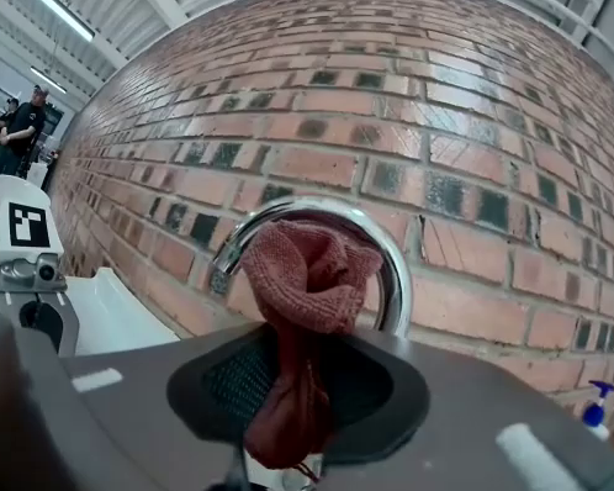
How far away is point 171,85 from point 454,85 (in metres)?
0.756

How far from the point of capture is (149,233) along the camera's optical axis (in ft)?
0.928

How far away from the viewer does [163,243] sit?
0.885ft

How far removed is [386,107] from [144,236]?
467mm

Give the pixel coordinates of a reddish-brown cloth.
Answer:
(303, 283)

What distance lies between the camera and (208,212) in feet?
0.836

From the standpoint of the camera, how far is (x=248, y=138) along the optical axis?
0.262 meters

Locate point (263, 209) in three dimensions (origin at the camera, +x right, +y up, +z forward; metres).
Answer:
(-0.032, 0.027, 0.133)

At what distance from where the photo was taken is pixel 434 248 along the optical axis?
0.180 meters

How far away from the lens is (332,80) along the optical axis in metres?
0.247

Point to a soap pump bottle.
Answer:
(593, 413)

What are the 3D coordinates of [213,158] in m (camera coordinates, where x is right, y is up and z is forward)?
(-0.157, 0.144, 0.272)

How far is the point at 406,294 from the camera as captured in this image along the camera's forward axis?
109 mm

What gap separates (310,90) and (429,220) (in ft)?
0.904

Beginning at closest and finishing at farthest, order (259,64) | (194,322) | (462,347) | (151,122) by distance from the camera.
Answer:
(462,347)
(194,322)
(259,64)
(151,122)

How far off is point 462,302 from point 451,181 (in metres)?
0.140

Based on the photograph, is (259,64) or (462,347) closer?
(462,347)

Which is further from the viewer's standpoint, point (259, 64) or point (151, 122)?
point (151, 122)

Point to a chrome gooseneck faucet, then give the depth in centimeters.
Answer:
[387,258], 11.2 centimeters

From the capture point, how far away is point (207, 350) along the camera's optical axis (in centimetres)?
6.6
